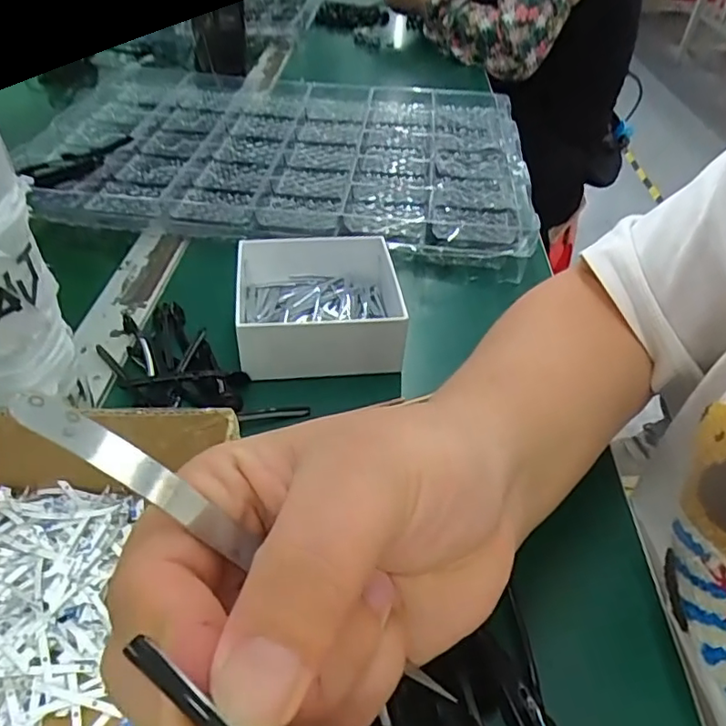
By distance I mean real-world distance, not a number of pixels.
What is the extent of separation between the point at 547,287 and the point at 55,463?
0.262 metres

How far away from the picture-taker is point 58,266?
521 millimetres

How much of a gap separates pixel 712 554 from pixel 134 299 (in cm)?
37.9

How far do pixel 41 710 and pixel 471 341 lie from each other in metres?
0.368

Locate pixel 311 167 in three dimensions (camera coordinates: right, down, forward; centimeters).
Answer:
(-4.8, -18.5, 55.6)

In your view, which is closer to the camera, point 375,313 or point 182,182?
point 375,313

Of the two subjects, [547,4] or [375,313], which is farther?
[547,4]

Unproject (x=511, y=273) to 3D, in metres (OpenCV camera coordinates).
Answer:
(0.118, -0.071, 0.466)

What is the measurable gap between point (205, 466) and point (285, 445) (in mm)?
20

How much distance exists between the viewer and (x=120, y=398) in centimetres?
34.5

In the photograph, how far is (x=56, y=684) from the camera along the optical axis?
225 mm

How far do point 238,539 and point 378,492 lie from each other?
3.7 centimetres

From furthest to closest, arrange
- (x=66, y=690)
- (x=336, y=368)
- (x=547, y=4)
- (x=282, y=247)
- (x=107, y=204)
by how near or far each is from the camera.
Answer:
(x=547, y=4), (x=107, y=204), (x=282, y=247), (x=336, y=368), (x=66, y=690)

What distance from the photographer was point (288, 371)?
367 millimetres

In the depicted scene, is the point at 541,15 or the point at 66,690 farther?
the point at 541,15

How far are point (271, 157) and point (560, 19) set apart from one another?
1.880ft

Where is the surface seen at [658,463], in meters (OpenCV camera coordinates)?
(0.148, 0.050, 0.293)

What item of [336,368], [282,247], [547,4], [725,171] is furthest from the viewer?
[547,4]

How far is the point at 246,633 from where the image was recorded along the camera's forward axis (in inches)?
3.88

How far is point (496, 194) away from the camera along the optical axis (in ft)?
1.698

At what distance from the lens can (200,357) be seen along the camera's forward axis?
376 mm

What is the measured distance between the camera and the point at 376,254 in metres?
0.426

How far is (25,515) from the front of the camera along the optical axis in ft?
0.888
